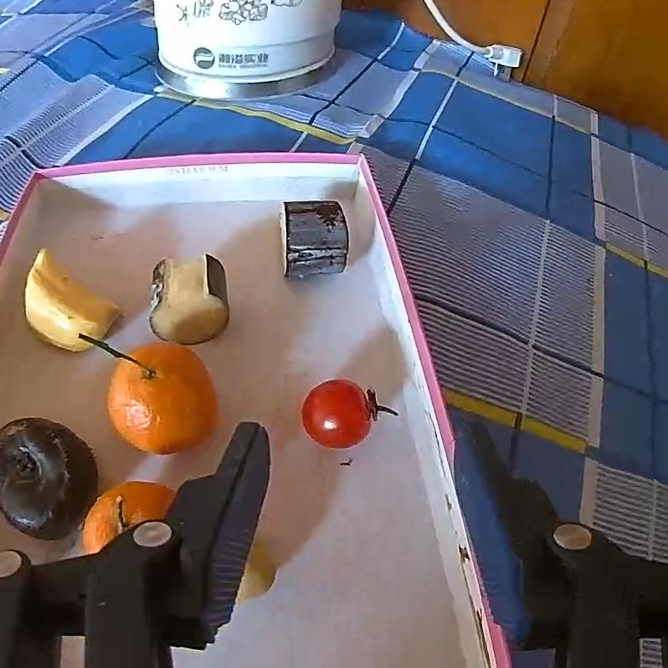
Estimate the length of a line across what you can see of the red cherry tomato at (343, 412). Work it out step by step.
True size ≈ 2.6 cm
Edge pixels: (321, 383), (364, 438)
Apparent size = √((364 - 321)² + (438 - 383)²) = 70 px
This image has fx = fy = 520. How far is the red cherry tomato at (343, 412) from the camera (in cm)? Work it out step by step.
Distance = focal length · true size / apparent size = 520 · 2.6 / 70 = 19.3 cm
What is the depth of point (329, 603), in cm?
15.7
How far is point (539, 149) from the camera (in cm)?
37.6
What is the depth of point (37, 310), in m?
0.189
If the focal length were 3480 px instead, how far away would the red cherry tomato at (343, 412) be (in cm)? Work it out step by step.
Distance = focal length · true size / apparent size = 3480 · 2.6 / 70 = 129.3 cm
